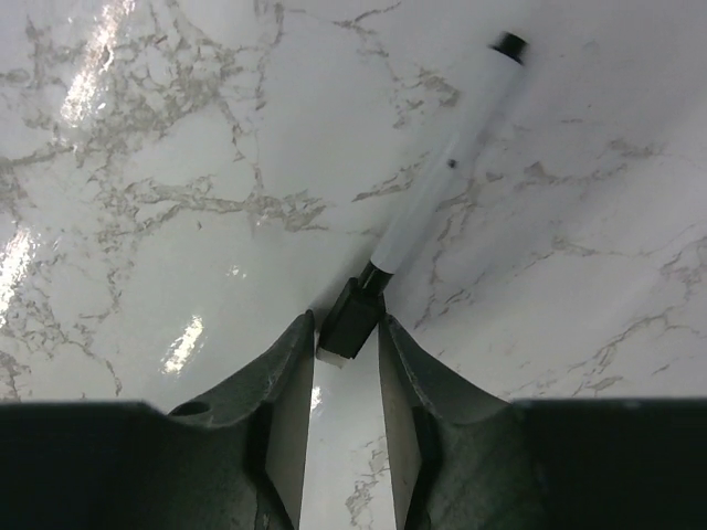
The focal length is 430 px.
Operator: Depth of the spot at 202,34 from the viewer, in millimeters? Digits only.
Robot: 109
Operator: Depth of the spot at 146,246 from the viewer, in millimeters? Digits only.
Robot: 137
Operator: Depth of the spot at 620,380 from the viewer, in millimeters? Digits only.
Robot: 169
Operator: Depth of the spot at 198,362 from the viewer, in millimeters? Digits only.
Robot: 160
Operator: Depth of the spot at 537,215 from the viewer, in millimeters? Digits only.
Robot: 135
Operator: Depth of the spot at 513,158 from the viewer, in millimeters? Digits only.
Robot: 126
